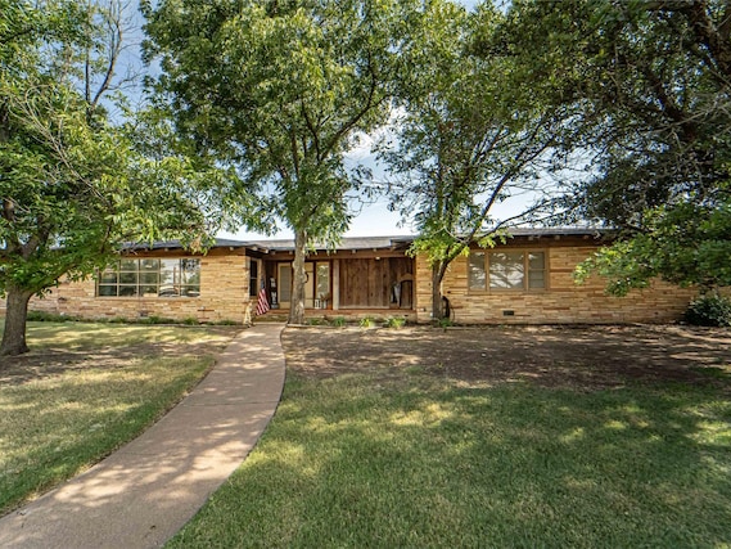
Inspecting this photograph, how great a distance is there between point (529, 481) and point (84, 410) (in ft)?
16.7

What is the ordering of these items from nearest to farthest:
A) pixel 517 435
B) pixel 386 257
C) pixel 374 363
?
pixel 517 435 < pixel 374 363 < pixel 386 257

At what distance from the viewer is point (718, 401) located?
473 cm

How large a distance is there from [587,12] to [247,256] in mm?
11860

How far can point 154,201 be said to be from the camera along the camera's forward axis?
5704mm

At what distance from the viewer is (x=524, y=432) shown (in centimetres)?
384

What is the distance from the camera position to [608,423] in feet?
13.4

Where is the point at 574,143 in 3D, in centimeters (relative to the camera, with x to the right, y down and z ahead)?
(372, -234, 670)

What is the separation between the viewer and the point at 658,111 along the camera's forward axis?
5.67 metres

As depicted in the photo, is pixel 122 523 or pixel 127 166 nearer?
pixel 122 523

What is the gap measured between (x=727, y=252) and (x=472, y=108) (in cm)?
476

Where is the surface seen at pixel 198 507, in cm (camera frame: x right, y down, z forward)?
(-122, 169, 258)

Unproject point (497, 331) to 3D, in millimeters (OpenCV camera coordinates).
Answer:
(3843, 1653, 10870)

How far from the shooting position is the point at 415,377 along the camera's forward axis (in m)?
5.91

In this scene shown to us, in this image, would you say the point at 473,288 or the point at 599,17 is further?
the point at 473,288

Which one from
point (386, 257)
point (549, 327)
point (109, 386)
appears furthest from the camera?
point (386, 257)

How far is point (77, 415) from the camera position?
14.0 ft

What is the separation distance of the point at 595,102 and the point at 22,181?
9234 mm

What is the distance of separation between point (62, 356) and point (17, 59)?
5.61m

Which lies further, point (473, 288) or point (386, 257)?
point (386, 257)

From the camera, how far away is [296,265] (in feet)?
39.8

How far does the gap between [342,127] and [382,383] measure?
856 cm

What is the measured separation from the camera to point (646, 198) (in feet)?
20.9
